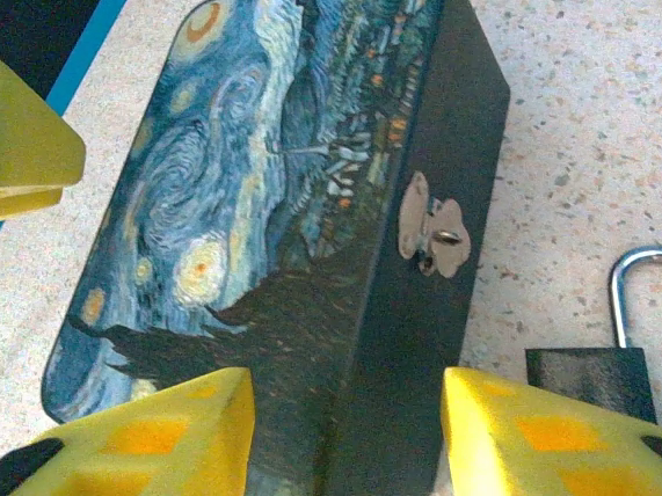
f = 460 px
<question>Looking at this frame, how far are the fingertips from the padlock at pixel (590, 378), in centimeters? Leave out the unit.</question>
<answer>7.3</answer>
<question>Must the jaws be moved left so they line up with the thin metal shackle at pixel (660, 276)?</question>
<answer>no</answer>
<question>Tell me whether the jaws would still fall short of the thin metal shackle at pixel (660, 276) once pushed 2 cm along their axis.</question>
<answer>yes</answer>
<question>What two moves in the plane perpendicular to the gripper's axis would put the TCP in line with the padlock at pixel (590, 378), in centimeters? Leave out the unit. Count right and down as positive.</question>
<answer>6.7, 2.0</answer>
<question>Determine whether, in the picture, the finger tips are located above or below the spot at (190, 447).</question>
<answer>above</answer>
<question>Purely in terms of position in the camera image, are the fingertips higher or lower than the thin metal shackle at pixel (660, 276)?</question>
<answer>lower</answer>
